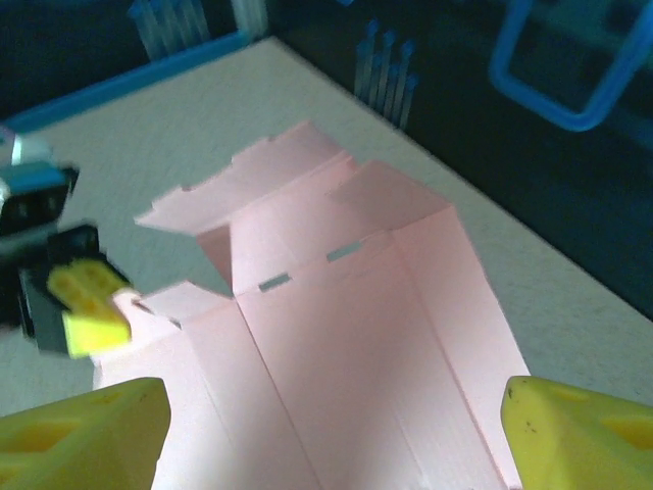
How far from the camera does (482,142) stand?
51.4 centimetres

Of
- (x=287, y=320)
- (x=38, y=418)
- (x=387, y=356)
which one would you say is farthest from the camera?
(x=287, y=320)

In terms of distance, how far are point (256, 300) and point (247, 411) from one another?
0.061 meters

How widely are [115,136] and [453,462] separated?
2.180 feet

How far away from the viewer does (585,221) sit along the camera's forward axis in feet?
1.478

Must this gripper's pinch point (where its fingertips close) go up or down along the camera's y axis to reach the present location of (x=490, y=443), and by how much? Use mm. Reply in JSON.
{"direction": "down", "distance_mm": 51}

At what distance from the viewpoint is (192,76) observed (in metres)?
0.726

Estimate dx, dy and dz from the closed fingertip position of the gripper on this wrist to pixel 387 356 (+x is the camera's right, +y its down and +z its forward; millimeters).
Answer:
(28, 18, 104)

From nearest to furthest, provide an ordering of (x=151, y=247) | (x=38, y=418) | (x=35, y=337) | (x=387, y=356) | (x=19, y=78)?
(x=38, y=418)
(x=387, y=356)
(x=35, y=337)
(x=151, y=247)
(x=19, y=78)

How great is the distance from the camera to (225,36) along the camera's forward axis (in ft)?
2.664

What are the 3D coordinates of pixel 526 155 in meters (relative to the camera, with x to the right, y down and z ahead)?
(0.235, -0.111, 0.470)

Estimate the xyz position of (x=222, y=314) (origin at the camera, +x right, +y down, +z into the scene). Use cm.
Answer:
(-6.2, 3.9, 23.4)

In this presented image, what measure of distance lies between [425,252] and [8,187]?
0.232m

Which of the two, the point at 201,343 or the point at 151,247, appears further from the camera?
the point at 151,247

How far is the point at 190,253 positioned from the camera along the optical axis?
1.653ft

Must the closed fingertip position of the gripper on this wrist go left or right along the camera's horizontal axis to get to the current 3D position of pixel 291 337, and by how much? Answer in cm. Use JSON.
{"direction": "left", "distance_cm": 2.1}

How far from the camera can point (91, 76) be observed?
71.2 cm

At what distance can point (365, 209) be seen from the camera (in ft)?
0.621

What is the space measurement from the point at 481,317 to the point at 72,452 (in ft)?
0.526

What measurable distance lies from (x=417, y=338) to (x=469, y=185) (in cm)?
42.6

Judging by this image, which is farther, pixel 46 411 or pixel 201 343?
pixel 201 343

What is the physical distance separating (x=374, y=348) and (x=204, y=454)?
118 millimetres

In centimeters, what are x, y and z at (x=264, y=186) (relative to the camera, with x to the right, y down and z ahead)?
(-3.1, -3.1, 19.5)

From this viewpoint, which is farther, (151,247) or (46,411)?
(151,247)

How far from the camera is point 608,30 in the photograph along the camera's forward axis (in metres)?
0.343

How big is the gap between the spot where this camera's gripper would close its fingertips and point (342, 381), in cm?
11.6

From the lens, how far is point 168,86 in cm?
70.8
